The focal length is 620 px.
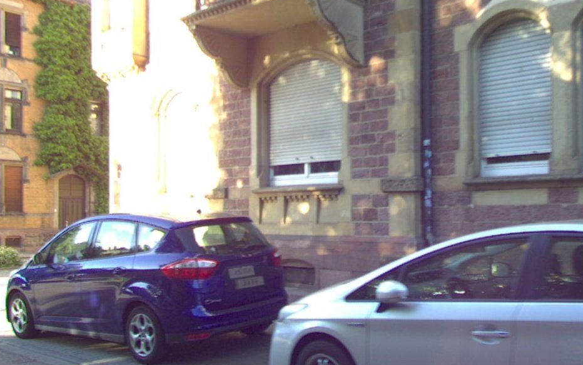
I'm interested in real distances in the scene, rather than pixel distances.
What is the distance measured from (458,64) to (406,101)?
82cm

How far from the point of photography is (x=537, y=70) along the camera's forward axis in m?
7.62

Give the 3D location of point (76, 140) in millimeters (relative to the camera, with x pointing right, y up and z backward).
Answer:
(-10091, 1899, -30268)

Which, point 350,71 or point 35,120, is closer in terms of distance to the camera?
point 350,71

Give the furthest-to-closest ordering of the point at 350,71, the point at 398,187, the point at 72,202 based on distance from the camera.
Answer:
the point at 72,202 > the point at 350,71 > the point at 398,187

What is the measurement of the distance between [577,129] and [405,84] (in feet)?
7.63

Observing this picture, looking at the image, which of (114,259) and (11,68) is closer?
(114,259)

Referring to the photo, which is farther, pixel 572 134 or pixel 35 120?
pixel 35 120

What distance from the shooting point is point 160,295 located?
21.3ft

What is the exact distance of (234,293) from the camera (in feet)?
21.8

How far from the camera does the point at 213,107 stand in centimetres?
1131

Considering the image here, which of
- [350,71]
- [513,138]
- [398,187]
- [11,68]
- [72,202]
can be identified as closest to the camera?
[513,138]

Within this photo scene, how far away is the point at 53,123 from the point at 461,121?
24.8 meters

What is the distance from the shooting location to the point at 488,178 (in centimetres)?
782

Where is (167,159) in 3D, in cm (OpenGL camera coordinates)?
(-252, 45, -1302)

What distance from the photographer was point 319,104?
32.3ft

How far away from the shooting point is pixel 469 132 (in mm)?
8044

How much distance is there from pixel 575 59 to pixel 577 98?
0.45m

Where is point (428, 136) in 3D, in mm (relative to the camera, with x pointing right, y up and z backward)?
(1865, 607, -8344)

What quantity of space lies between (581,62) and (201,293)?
197 inches

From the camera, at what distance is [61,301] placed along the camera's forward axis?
295 inches

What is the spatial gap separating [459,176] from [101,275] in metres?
4.59

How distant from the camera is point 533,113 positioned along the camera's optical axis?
25.2ft
